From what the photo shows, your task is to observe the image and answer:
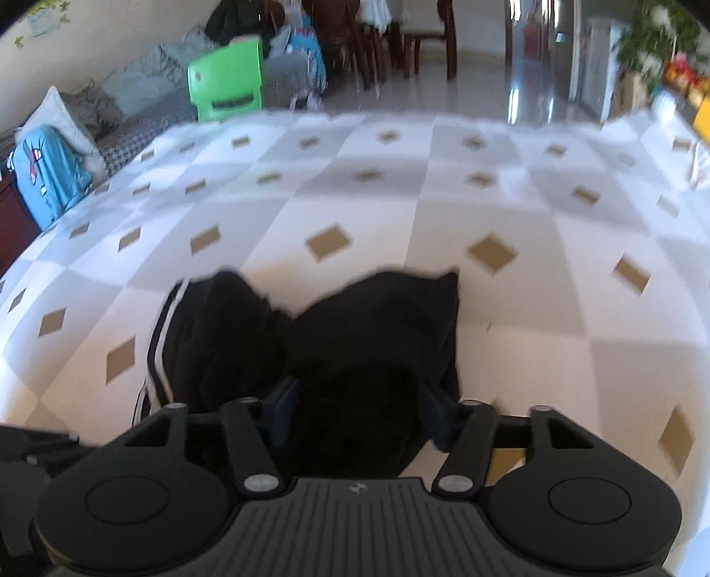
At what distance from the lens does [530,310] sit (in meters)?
0.252

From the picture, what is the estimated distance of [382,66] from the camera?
2.014m

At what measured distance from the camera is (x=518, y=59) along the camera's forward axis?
3.001m

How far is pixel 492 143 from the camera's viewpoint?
1.808ft

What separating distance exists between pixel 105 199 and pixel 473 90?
2370 mm

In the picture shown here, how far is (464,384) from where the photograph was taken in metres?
0.217

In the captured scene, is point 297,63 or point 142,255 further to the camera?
point 297,63

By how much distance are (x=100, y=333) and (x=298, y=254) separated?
0.254 metres

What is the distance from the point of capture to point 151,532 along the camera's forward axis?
3.7 centimetres

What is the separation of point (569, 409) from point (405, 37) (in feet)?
8.994

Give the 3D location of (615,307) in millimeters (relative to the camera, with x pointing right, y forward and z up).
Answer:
(240, 239, 0)

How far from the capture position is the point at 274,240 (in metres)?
0.360

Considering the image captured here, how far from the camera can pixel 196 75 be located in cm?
74.2

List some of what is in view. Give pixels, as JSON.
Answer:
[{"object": "garment", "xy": [355, 346]}]

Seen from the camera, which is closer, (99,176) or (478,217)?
(478,217)

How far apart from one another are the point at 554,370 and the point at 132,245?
0.545 m

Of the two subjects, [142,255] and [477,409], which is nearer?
[477,409]

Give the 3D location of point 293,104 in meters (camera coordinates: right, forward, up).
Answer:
(-0.190, 0.849, 0.611)
